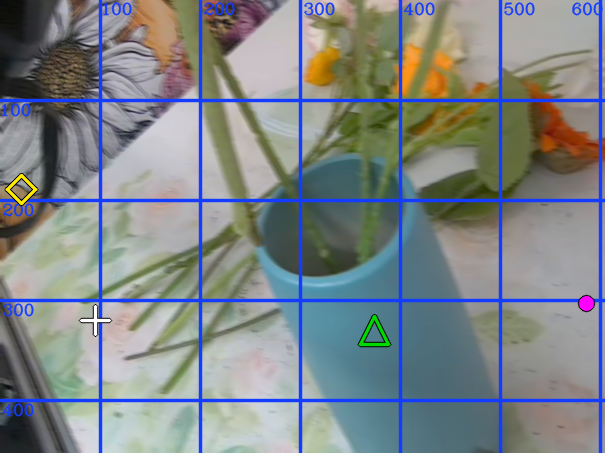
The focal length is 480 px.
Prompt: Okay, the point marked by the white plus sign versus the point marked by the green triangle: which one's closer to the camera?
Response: Closer: the point marked by the green triangle

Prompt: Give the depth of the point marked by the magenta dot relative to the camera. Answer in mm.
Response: 382 millimeters from the camera.

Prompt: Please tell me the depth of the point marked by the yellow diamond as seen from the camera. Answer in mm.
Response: Roughly 708 millimeters from the viewpoint.

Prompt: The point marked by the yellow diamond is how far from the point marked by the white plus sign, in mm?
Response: Around 323 millimeters, point to point.

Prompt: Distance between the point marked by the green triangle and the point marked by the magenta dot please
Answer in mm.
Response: Approximately 247 millimeters.

